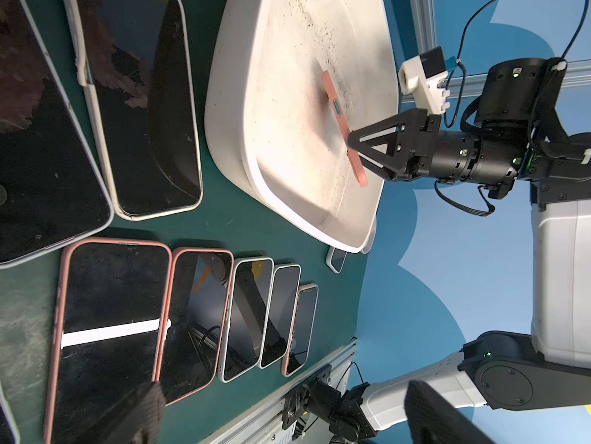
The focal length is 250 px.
gripper tip distance to the top phone @ 127,31 ... 22cm.
